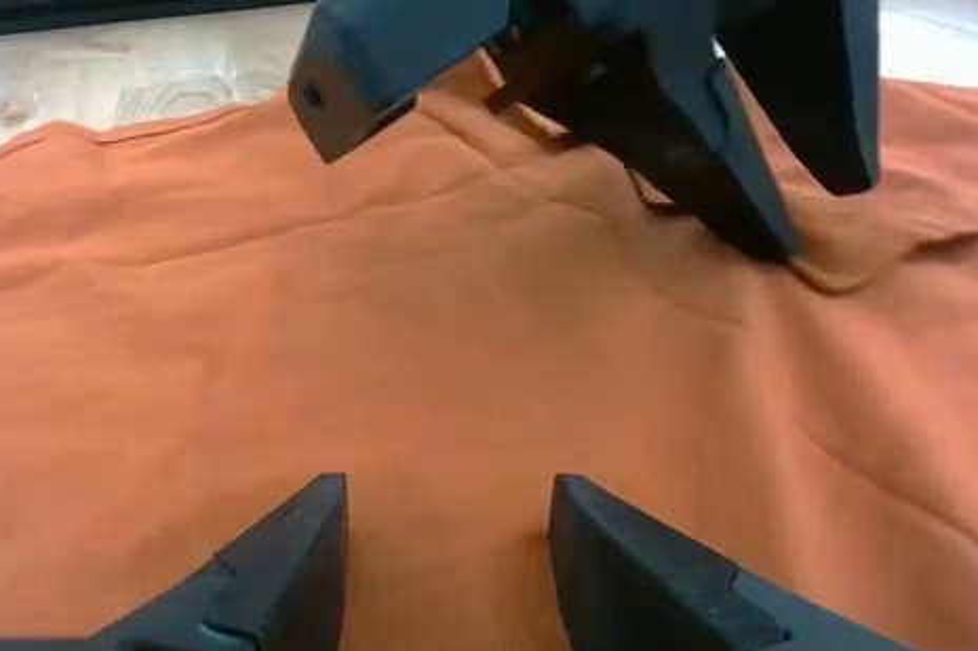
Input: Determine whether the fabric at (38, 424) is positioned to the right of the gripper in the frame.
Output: nope
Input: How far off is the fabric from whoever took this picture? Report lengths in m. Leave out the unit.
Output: 0.136
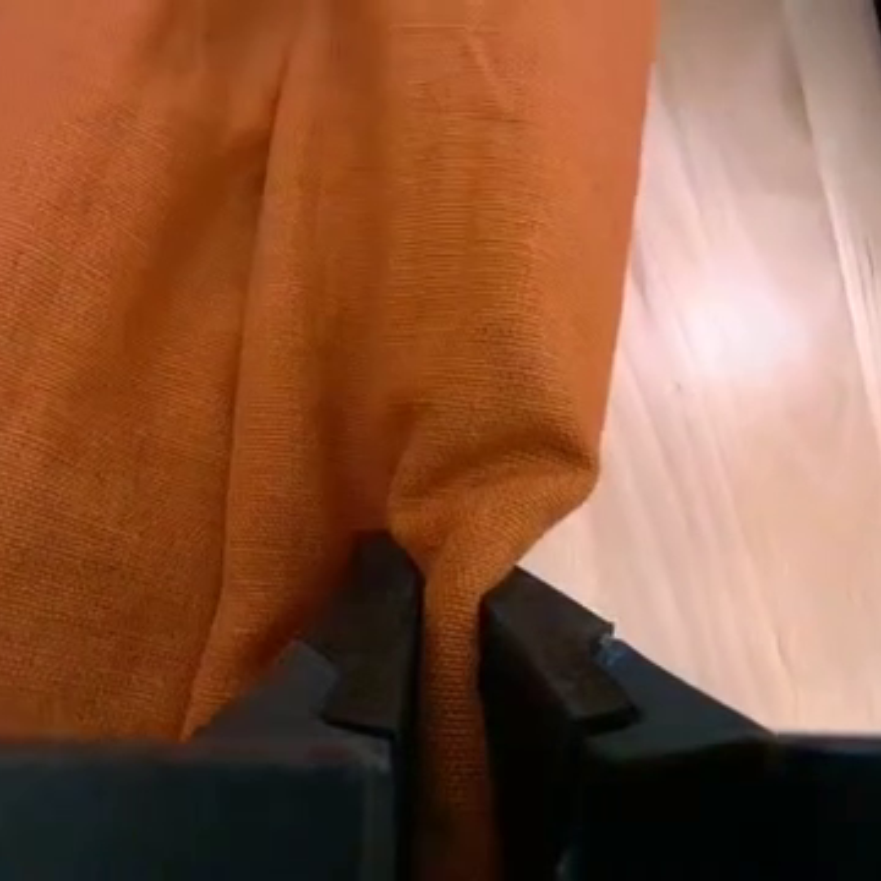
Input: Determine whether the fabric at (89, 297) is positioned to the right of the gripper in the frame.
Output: nope
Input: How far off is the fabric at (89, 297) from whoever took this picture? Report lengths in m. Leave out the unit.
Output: 0.102
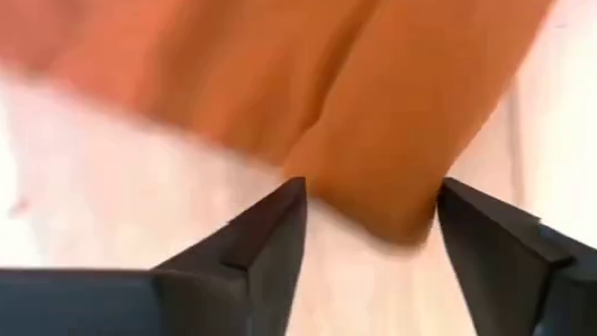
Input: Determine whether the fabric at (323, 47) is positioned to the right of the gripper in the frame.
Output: nope
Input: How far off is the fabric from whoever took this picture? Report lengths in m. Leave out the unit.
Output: 0.135
